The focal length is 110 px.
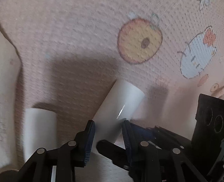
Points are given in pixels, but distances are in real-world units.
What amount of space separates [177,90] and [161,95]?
0.222 ft

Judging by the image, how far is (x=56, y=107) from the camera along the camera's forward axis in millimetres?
123

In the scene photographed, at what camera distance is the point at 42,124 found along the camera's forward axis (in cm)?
9.8

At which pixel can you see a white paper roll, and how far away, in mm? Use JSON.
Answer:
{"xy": [119, 107], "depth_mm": 123}

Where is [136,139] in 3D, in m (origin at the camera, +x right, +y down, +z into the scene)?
(0.022, 0.042, 0.086)

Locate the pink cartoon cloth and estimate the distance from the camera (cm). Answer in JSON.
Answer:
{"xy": [77, 32], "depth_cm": 8.5}

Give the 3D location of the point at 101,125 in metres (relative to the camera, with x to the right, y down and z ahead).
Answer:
(-0.012, 0.040, 0.122)

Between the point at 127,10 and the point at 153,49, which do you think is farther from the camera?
the point at 153,49

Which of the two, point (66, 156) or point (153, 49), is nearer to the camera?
point (66, 156)

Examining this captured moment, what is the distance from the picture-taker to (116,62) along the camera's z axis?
0.396 feet

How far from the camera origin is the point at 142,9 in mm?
83

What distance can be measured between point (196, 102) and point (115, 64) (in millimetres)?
456

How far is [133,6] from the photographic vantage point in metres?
0.08

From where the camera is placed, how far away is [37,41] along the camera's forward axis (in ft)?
0.26

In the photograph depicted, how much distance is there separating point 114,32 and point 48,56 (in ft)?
0.23

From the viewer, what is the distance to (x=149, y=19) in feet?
0.31

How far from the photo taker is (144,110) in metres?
0.20

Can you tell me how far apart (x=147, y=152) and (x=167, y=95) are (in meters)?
0.19

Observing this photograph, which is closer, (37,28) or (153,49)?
(37,28)
